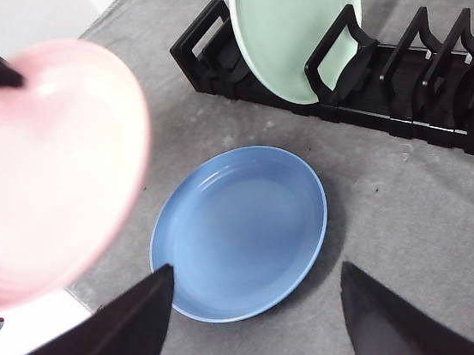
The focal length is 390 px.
Was the camera aimed too far right to have the black plate rack at [390, 102] centred?
A: no B: yes
Answer: A
Would turning the camera right reduce the error in centring the black plate rack at [390, 102]?
A: no B: yes
Answer: B
